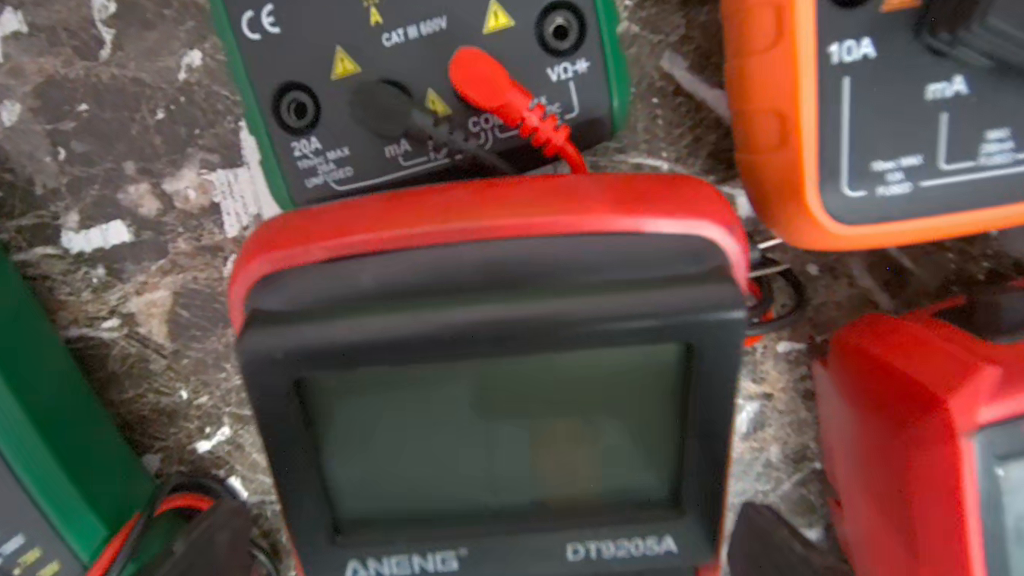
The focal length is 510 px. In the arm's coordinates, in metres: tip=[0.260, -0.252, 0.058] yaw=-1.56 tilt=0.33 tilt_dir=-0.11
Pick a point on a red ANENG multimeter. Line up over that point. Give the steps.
Red ANENG multimeter: at (485, 441)
Going straight down, the gripper lands at: (488, 531)
Offset right in the image ~ -0.001 m
Offset up in the image ~ 0.021 m
Image right, in the arm's axes = (cos(yaw), sin(yaw)) = (cos(-1.56), sin(-1.56)) = (0.011, -1.000)
Image up, in the arm's axes = (-sin(yaw), cos(yaw)) = (1.000, 0.011)
Move = offset right * image right + offset up * image up = -0.001 * (0.011, -1.000) + 0.021 * (1.000, 0.011) = (0.021, 0.001) m
New position = tip + move = (0.260, -0.252) + (0.021, 0.001) = (0.281, -0.251) m
Distance to move = sqrt(0.021**2 + 0.001**2) = 0.021 m
Lined up before the move (within 0.02 m)? 0.021 >= 0.02, so no
